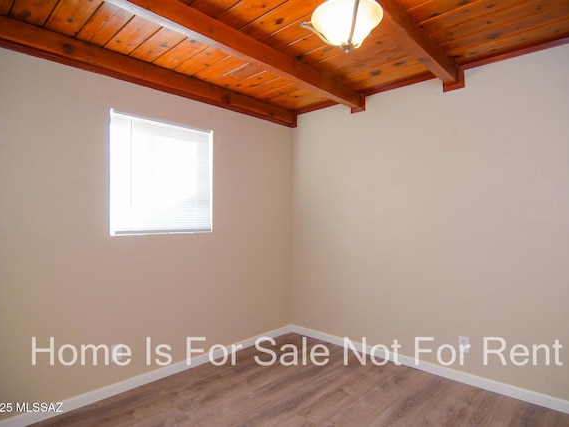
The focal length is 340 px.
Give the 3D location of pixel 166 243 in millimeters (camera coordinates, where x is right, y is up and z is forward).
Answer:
(-1028, -262, 3034)

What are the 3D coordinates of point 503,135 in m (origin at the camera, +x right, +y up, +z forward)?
(1.72, 0.61, 2.64)

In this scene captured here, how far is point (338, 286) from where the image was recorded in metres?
3.72

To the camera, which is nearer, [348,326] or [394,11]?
[394,11]

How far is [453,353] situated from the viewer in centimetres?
289

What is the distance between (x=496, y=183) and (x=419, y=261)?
912mm

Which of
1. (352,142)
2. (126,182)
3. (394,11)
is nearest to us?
(394,11)

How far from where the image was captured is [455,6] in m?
2.03

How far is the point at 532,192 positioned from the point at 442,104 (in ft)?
3.37

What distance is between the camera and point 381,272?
3.34 metres

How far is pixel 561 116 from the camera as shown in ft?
7.87

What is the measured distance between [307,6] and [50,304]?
8.48 feet

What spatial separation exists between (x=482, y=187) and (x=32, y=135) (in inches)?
131

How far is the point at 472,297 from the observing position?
2.78 meters

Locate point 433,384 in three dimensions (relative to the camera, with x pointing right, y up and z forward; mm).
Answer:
(1230, -1409, 2789)

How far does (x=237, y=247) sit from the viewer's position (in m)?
3.61

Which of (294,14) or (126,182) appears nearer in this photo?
(294,14)

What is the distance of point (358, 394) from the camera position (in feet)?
8.76

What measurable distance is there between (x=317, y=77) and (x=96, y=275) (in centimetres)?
239

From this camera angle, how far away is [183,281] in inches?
124

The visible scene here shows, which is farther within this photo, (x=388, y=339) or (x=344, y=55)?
(x=388, y=339)

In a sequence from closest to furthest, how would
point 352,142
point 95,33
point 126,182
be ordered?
point 95,33
point 126,182
point 352,142

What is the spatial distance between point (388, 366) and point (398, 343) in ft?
0.76
